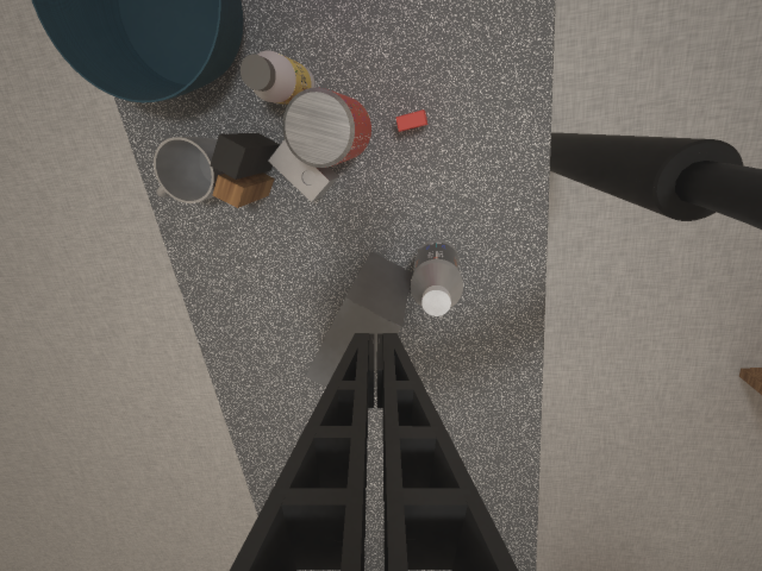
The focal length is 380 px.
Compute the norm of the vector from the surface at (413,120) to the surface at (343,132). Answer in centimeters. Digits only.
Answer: 9
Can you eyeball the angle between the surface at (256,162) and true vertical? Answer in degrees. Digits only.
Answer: 0
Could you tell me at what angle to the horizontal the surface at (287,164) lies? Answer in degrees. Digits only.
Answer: 0
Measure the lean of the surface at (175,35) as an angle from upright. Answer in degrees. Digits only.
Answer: 90
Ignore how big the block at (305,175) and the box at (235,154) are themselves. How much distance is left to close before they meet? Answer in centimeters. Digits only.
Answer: 1
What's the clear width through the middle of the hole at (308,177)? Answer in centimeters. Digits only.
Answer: 2
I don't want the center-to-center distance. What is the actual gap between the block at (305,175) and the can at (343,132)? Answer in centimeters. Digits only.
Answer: 1
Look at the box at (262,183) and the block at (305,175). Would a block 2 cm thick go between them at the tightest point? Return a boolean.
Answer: True
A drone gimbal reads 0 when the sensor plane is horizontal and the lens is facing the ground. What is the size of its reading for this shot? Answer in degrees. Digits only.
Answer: 24
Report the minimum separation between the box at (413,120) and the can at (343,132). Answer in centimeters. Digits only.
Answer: 4
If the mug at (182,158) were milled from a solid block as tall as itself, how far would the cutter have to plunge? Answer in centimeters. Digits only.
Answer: 8
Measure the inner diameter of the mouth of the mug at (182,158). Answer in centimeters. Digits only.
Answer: 7
